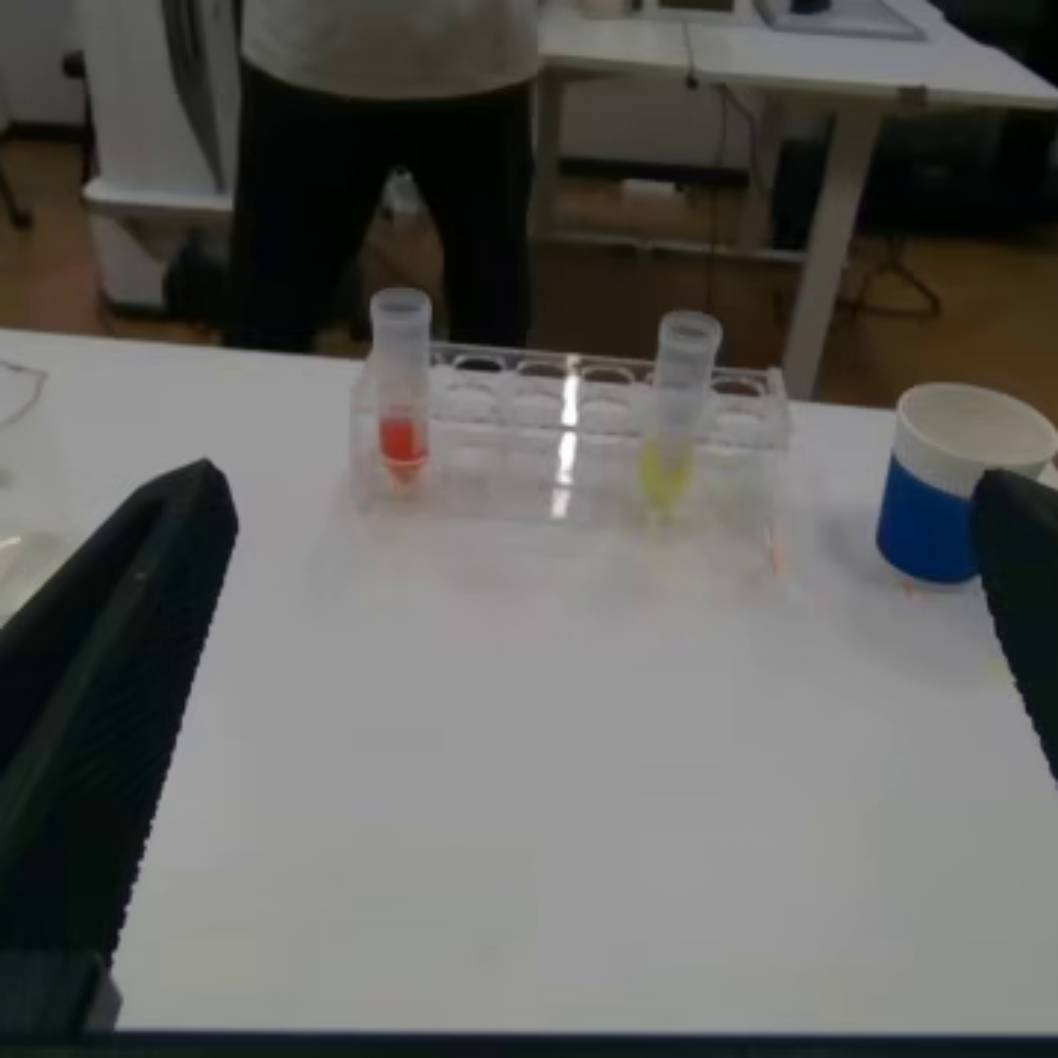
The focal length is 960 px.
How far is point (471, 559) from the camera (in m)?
0.524
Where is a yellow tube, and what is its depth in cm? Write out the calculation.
Position in the image: (671, 427)
Edge pixels: (663, 519), (693, 312)
Size in pixels = √((693 - 663)² + (519 - 312)²) = 209 px
Real size ≈ 12.0 cm
Depth = focal length × real size / size in pixels = 960 × 12.0 / 209 = 55.1 cm
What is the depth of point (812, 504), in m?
0.578
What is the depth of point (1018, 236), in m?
3.076
